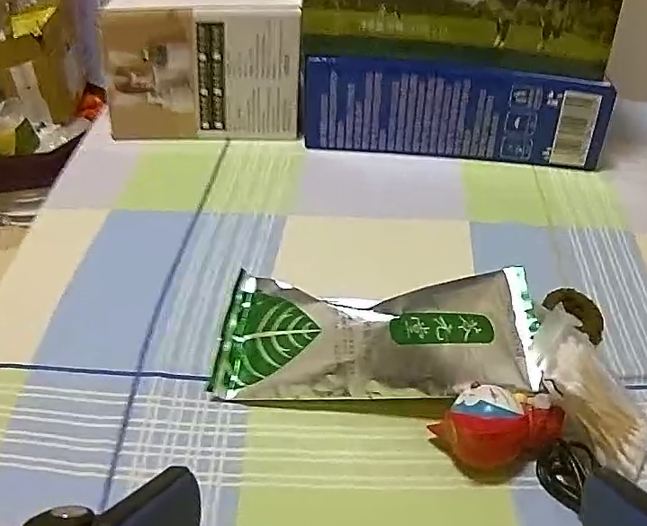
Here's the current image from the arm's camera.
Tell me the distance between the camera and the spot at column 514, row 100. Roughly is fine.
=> The spot at column 514, row 100 appears at a camera distance of 572 mm.
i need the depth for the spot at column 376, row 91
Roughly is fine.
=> The camera depth at the spot at column 376, row 91 is 579 mm.
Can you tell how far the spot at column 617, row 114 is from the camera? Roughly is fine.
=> The spot at column 617, row 114 sits 718 mm from the camera.
